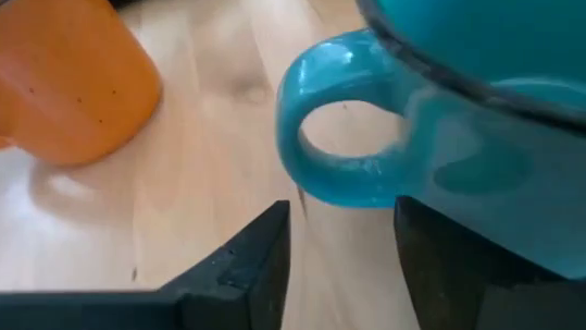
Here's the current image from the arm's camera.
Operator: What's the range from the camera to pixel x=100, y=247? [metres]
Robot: 0.19 m.
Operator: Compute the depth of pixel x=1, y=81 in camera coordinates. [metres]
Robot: 0.17 m.
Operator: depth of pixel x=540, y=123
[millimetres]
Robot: 59 mm.
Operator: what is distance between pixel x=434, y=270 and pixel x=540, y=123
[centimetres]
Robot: 4 cm.
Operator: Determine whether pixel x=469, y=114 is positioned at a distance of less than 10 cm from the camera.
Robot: Yes.
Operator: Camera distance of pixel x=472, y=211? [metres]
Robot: 0.10 m.
